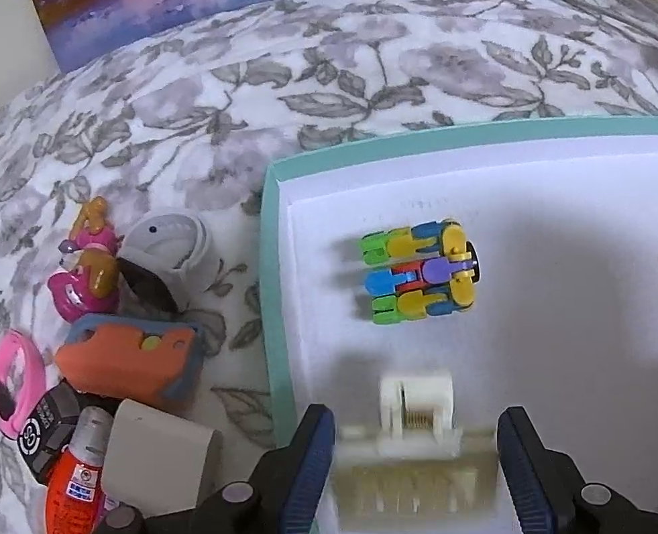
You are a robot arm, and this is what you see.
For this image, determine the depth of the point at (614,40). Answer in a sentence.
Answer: In camera coordinates, the point at (614,40) has a depth of 26.0 cm.
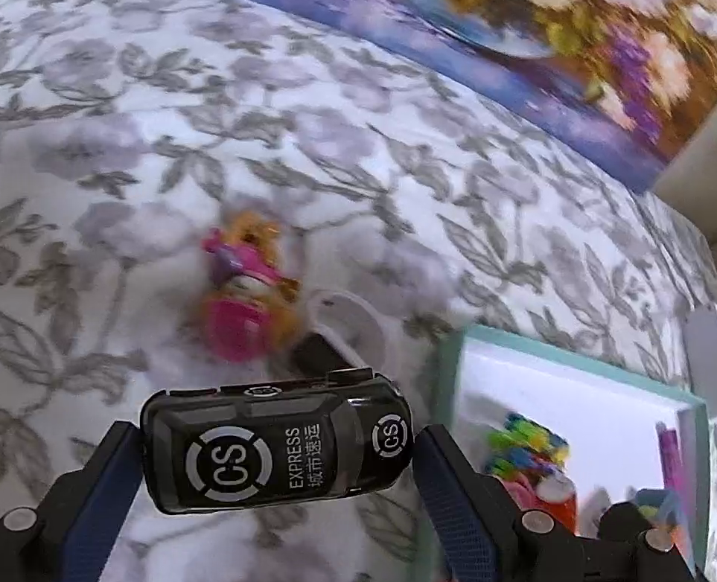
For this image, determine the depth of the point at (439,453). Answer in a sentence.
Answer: In camera coordinates, the point at (439,453) has a depth of 9.6 cm.
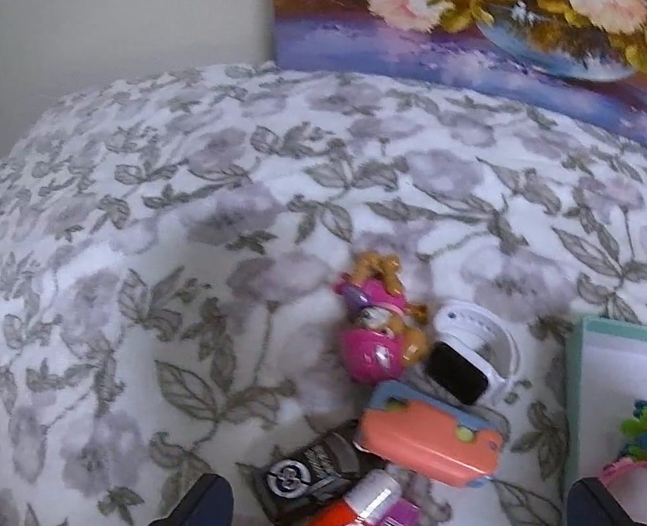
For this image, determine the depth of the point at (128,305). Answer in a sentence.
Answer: In camera coordinates, the point at (128,305) has a depth of 27.2 cm.
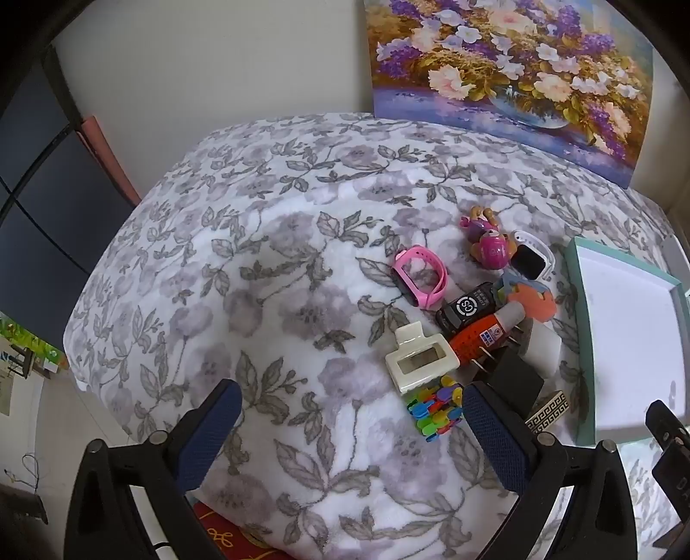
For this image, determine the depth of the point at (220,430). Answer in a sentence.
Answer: In camera coordinates, the point at (220,430) has a depth of 8.4 cm.
